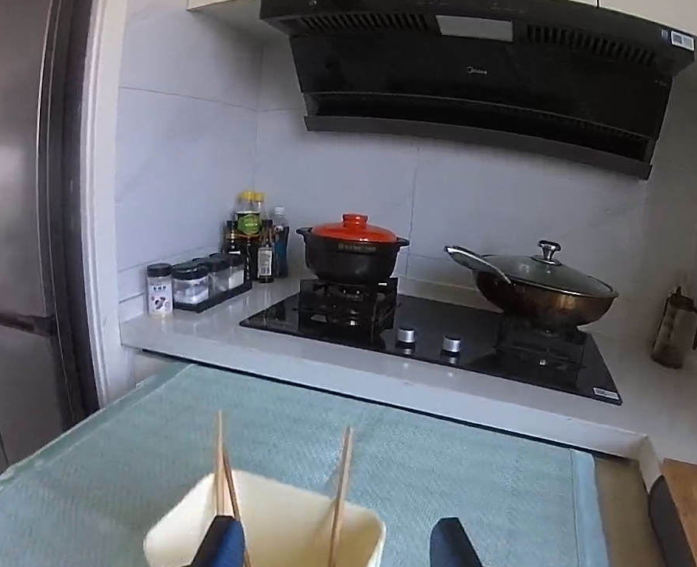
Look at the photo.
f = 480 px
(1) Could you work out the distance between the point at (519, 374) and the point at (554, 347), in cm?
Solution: 13.7cm
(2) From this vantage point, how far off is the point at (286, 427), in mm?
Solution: 703mm
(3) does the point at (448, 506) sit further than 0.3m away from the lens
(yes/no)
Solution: yes
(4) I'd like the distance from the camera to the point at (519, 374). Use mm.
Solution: 817mm
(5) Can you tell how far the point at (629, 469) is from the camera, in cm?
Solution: 63.7cm
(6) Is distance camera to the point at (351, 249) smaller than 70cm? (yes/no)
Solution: no
